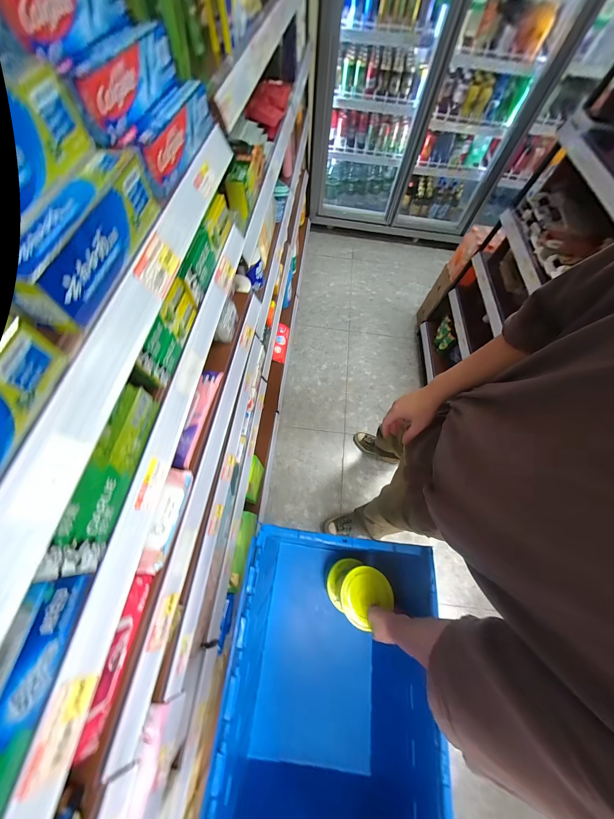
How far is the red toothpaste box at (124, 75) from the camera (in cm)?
31.3
